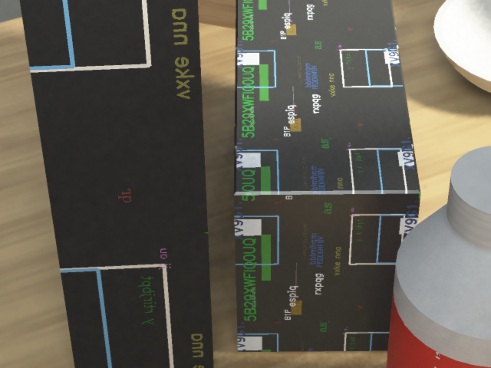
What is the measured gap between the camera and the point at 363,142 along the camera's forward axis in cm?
43.3

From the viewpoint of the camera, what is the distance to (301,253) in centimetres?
43.3

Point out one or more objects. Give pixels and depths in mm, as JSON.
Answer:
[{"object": "box", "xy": [319, 174], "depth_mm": 422}]

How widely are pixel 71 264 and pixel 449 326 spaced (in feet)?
0.404

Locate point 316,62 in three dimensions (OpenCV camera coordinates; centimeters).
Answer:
(2.5, -4.3, 46.7)

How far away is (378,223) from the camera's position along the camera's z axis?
0.424m

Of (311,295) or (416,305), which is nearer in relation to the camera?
(416,305)

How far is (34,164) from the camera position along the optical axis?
54.5 cm

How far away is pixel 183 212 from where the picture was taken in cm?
40.3

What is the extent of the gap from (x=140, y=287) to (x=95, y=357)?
1.47 inches

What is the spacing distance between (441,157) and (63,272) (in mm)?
194

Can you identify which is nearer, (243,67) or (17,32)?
(243,67)

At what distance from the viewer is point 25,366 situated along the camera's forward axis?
1.518 ft

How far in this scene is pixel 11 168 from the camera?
544 millimetres

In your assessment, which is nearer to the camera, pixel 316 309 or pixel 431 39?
pixel 316 309

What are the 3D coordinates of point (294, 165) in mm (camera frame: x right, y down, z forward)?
(16, -6, 425)

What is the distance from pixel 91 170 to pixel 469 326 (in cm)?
11.9

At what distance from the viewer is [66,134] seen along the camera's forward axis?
14.97 inches
